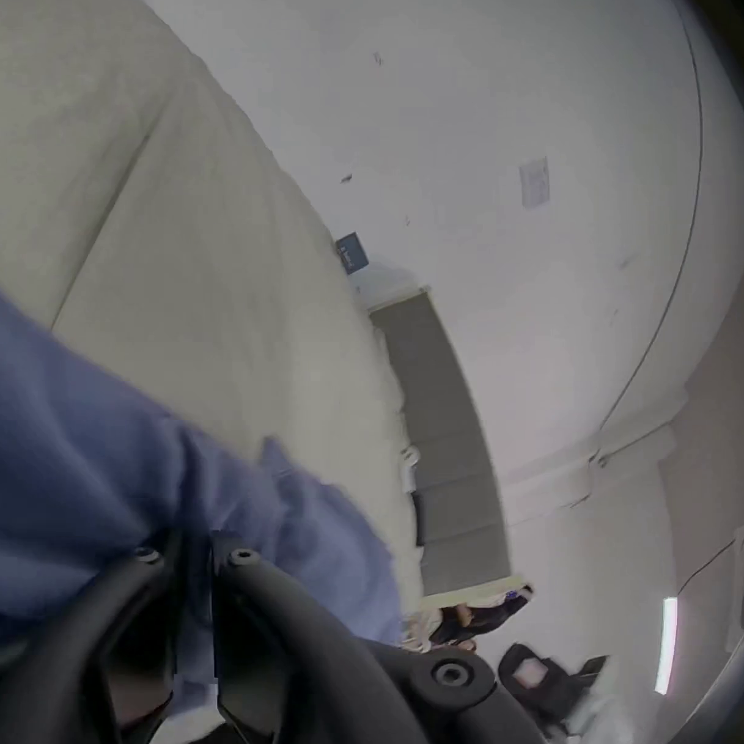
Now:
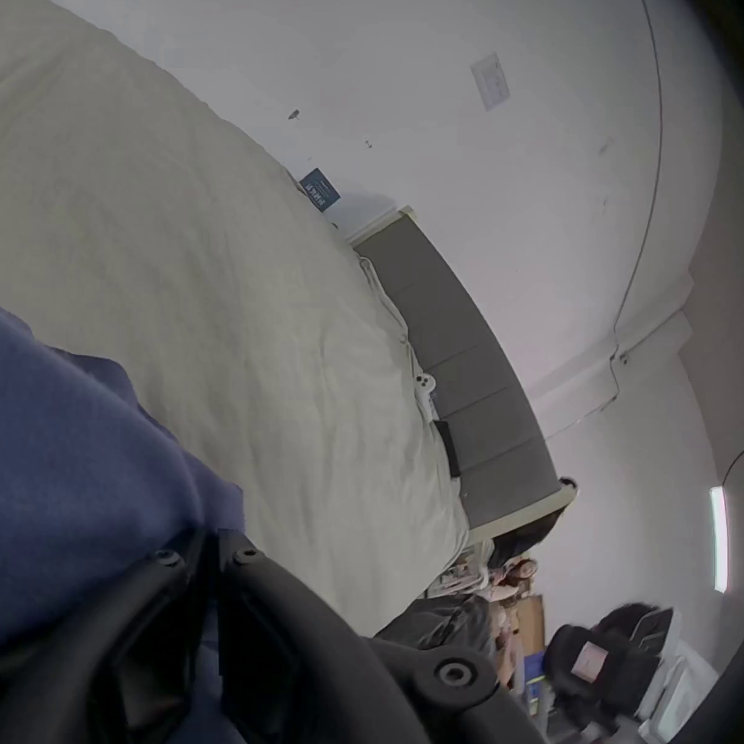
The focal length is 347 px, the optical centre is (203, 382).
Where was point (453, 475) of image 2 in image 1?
[417, 543]
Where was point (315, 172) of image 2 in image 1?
[352, 236]
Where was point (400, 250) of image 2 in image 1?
[411, 328]
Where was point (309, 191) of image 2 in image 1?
[342, 252]
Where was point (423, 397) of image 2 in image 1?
[404, 469]
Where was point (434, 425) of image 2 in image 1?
[410, 496]
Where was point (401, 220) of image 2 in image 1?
[419, 297]
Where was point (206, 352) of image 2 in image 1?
[271, 417]
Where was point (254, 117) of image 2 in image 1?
[311, 172]
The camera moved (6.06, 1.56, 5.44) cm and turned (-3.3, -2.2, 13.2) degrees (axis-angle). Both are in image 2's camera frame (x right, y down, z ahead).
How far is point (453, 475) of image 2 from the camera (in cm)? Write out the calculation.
Match in image 1: (417, 543)
Lens distortion: too large to triangulate
Depth by eye ≈ 72.0 cm
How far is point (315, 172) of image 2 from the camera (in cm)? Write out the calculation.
Match in image 1: (352, 236)
Lens distortion: too large to triangulate
Depth by eye ≈ 107.8 cm
